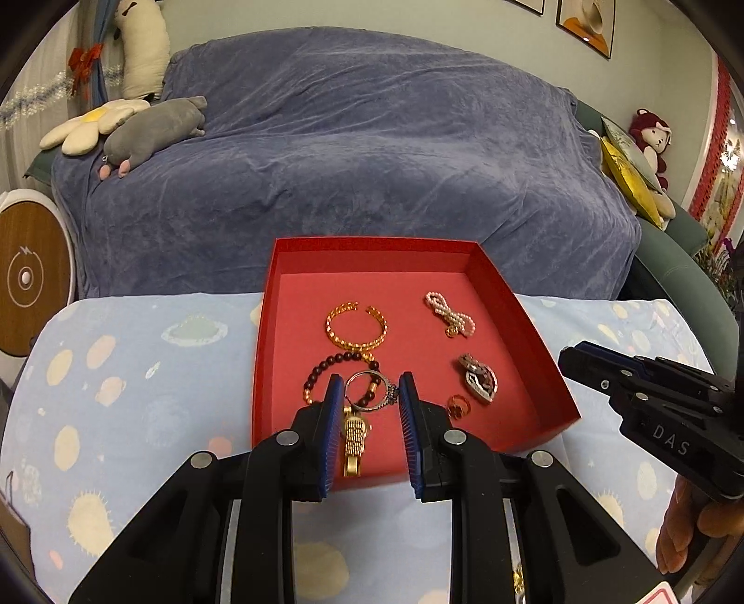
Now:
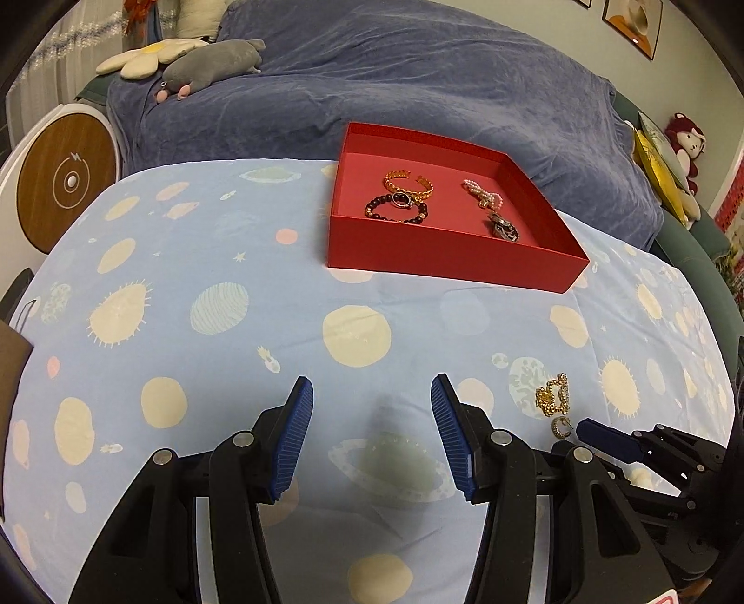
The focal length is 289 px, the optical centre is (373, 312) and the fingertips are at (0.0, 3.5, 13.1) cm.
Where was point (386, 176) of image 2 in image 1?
[328, 317]
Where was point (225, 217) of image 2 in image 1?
[154, 408]
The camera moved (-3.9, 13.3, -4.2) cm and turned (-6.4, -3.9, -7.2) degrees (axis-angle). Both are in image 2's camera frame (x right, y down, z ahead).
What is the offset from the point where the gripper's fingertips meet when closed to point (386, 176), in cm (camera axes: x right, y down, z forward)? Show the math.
Match in image 1: (328, 317)
Lens distortion: too large to triangulate
Depth ≈ 31.4 cm
Right of the camera ≈ 1.5 cm
Down from the camera ≈ -16.0 cm
Offset = (right, down, depth) - fingertips = (1.5, -16.0, 31.4) - (0.0, 3.5, 13.1) = (1.5, -19.5, 18.3) cm
Between the fingers? no
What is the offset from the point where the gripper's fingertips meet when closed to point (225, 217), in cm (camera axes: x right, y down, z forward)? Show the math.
Match in image 1: (154, 408)
Lens distortion: too large to triangulate
Depth ≈ 24.7 cm
Right of the camera ≈ -14.6 cm
Down from the camera ≈ -9.4 cm
Offset = (right, down, depth) - fingertips = (-14.6, -9.4, 24.7) - (0.0, 3.5, 13.1) = (-14.6, -12.9, 11.6) cm
Between the fingers? no
